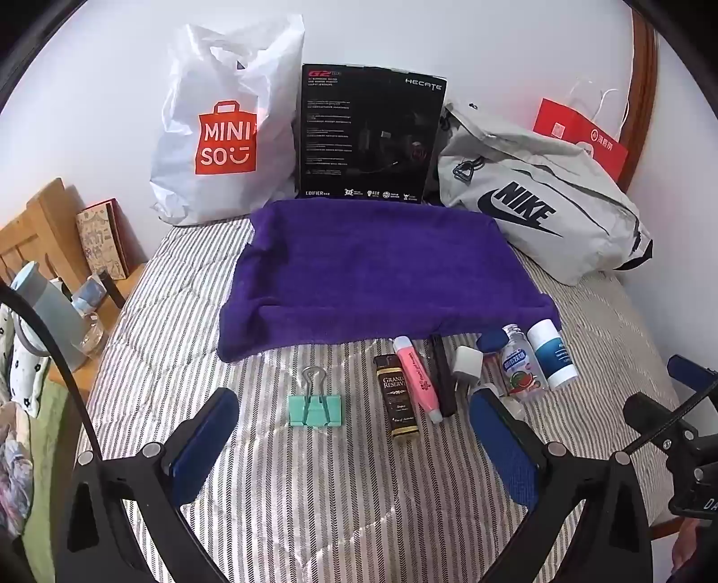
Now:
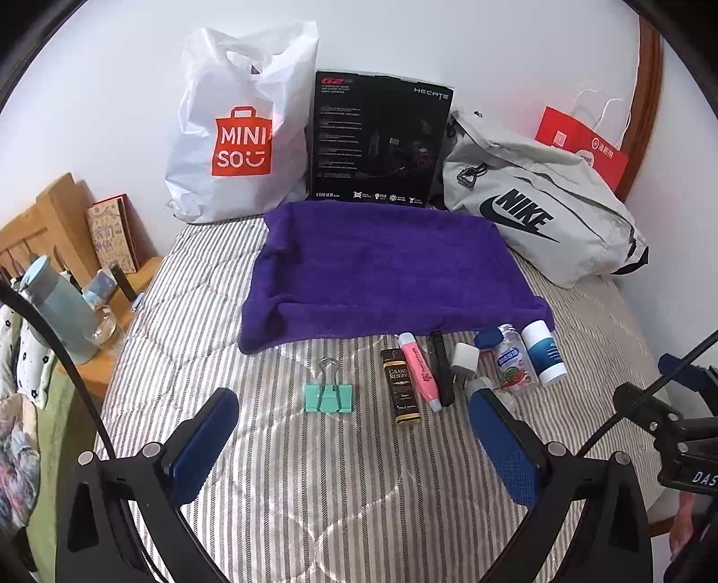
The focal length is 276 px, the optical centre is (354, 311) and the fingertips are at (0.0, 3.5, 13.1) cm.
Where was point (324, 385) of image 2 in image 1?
[310, 396]
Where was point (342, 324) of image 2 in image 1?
[330, 328]
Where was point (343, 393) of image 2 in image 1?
[332, 405]
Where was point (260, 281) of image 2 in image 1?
[241, 283]
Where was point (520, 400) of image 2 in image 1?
[528, 407]
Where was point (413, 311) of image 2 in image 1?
[408, 312]
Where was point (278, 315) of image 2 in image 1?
[259, 318]
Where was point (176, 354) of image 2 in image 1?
[156, 362]
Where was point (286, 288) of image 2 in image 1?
[270, 290]
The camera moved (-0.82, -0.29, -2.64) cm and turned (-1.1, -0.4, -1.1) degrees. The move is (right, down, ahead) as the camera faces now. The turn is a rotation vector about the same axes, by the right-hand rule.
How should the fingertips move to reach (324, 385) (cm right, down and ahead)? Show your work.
Same point in image 1: (310, 396)
Lens distortion: too large to triangulate
Estimated depth ≈ 25.1 cm
Right of the camera ≈ -2.9 cm
Down from the camera ≈ 6.9 cm
Offset = (right, down, depth) - fingertips = (-2.9, 6.9, 25.1) - (0.0, 3.5, 13.1) = (-2.9, 3.4, 12.0) cm
Between the fingers? no
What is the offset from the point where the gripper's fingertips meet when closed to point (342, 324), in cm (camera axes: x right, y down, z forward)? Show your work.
Same point in image 1: (330, 328)
Lens distortion: small
With the camera's turn undone = (330, 328) rotated by (1.1, 0.4, 1.1) degrees = (332, 322)
Parallax in x = 332 - 342 = -10 px
Pixels from centre = 332 - 354 = -22 px
Depth = (focal length * move right - pixels from centre * move ahead) / parallax = (276 * (-0.82) - (-22) * (-2.64)) / (-10) = (-226.32 - 58.08) / (-10) = -284.4 / (-10) = 28.4 cm
Right of the camera = (x - centre x) * depth / focal length = (342 - 354) * 28.4 / 276 = -1.2 cm
Down from the camera = (y - centre y) * depth / focal length = (324 - 311) * 28.4 / 276 = 1.3 cm
Offset = (right, down, depth) - fingertips = (-1.2, 1.3, 28.4) - (0.0, 3.5, 13.1) = (-1.2, -2.2, 15.3) cm
Between the fingers? no
